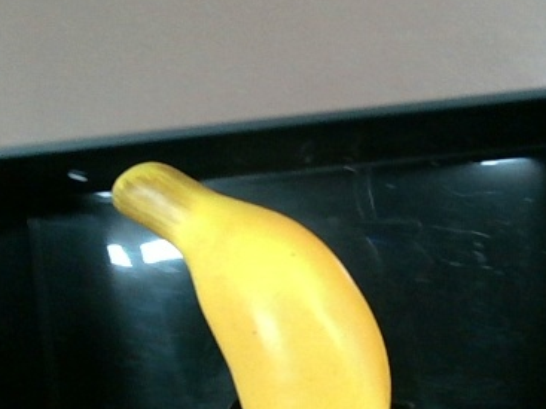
**Estimate how far from the lens the spot at pixel (146,48) is.**
33.5cm.

**Can you tell how far the spot at pixel (494,27) is from the camera?**
29.9cm.

**How far is the spot at pixel (27,305) from me, looking through this camera?**
32.9cm.

**how far away is the spot at pixel (350,121) from the camera in this shot**
22.9cm.

